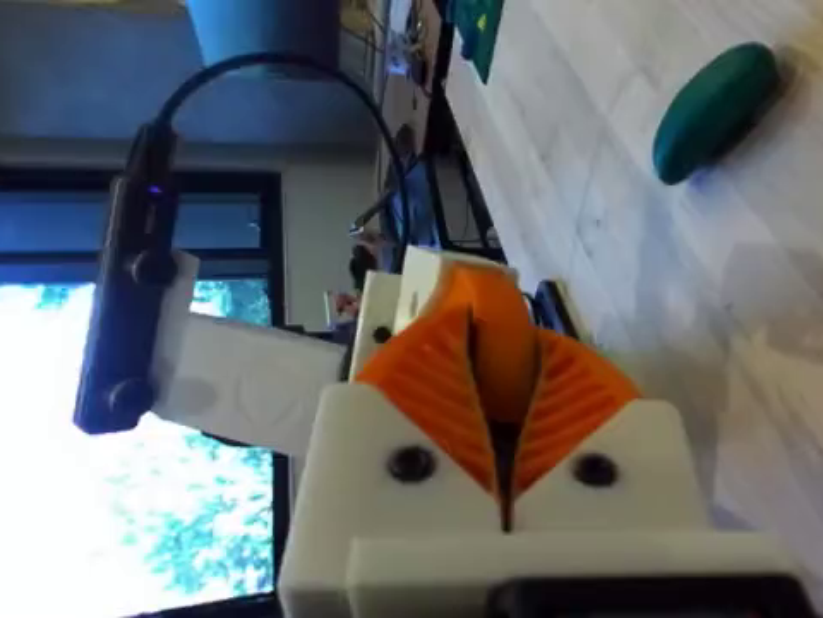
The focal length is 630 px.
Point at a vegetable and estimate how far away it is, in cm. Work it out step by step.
Position in the image: (719, 110)
Edges: (655, 170), (772, 52)
Size in the image = √((772 − 655)² + (170 − 52)²) = 166 px
True size ≈ 8.1 cm
Depth = focal length × true size ÷ size in the image = 630 × 8.1 ÷ 166 = 30.7 cm
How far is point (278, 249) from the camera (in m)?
4.111
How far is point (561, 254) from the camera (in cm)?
54.6
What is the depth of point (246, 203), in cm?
426.0
